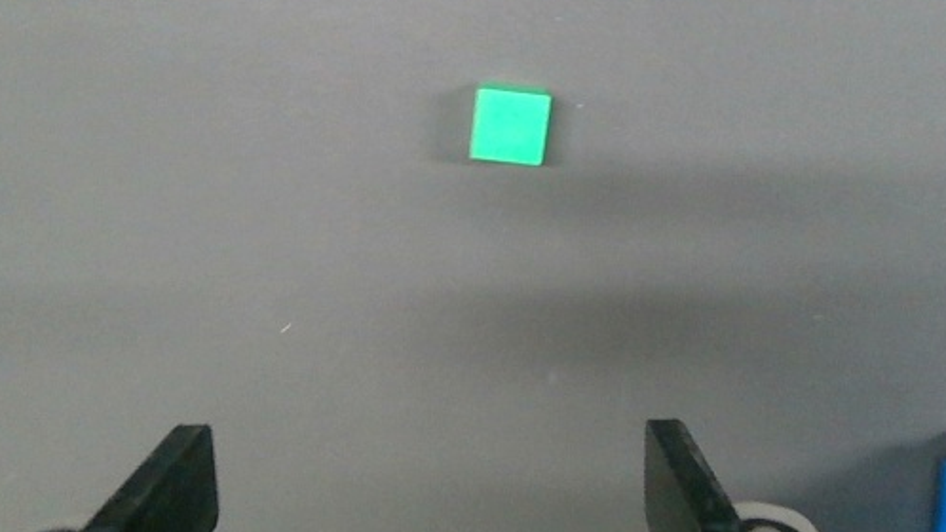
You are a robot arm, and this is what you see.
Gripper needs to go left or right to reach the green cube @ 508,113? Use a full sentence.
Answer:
Aligning the TCP with the green cube @ 508,113 requires a shift to the right.
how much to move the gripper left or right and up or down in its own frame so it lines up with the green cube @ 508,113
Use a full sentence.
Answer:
To line the gripper up with the green cube @ 508,113 in its own frame, it should move 1.0 inches right and 3.3 inches up.
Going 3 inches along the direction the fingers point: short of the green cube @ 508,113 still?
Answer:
yes
